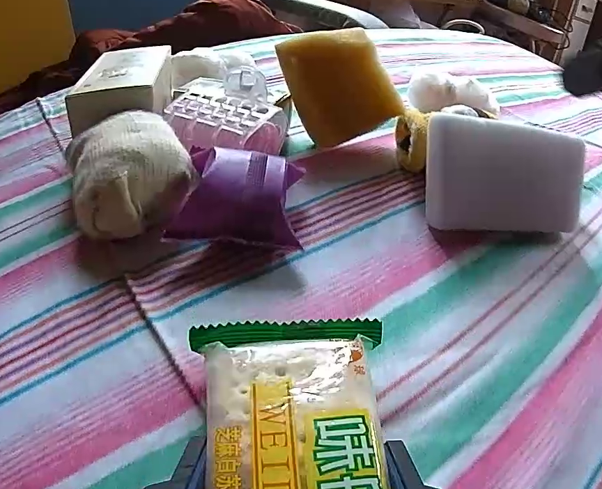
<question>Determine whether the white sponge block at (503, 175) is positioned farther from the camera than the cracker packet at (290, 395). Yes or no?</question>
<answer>Yes</answer>
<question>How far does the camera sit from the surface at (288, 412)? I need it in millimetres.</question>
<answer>107 mm</answer>
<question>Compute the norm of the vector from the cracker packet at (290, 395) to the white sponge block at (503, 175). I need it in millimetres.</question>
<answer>156 mm</answer>
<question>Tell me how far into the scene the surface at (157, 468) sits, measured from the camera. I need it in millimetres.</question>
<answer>111 mm</answer>
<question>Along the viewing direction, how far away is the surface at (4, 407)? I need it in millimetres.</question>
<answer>120 mm</answer>
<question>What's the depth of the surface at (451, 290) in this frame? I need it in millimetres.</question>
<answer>179 mm</answer>
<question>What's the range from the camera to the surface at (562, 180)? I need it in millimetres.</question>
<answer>203 mm</answer>
